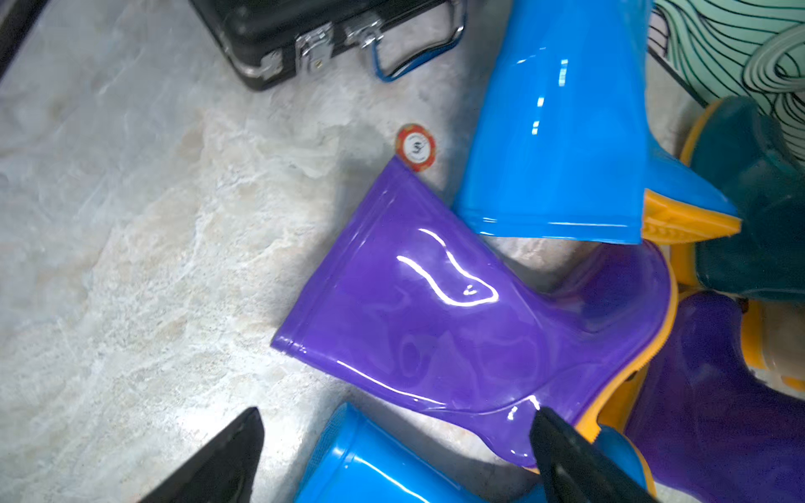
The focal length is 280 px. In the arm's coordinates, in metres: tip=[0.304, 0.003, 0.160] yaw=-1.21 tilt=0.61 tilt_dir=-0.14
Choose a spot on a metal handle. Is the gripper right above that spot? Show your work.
Metal handle: at (373, 35)
Where the gripper would land: (345, 338)
Error right in the picture ≈ 0.018 m
Error up in the picture ≈ 0.218 m
Picture right, in the arm's axes = (cos(yaw), sin(yaw)) = (cos(-1.21), sin(-1.21)) = (0.353, -0.936)
Picture up, in the arm's axes = (-sin(yaw), cos(yaw)) = (0.936, 0.353)
Move = error right * picture right + error up * picture up = 0.018 * (0.353, -0.936) + 0.218 * (0.936, 0.353) = (0.210, 0.060) m
New position = tip + move = (0.304, 0.003) + (0.210, 0.060) = (0.514, 0.063) m
Length of the move = sqrt(0.210^2 + 0.060^2) = 0.218 m
Lined up (within 0.02 m)? 0.218 >= 0.02, so no
